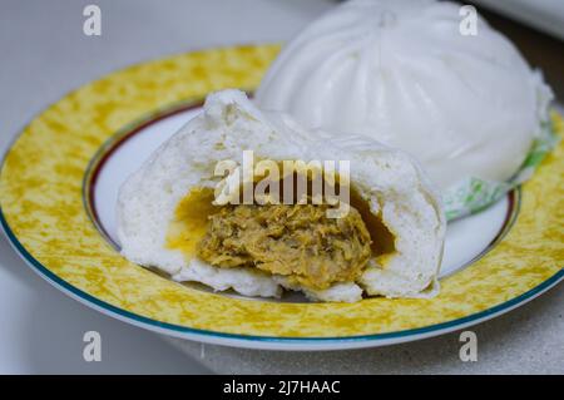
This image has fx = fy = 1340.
The distance from the camera to the split open steamed bun at pixel column 281, row 233 is 0.406m.
The estimate for the length of the split open steamed bun at pixel column 281, row 233 is 0.098m.
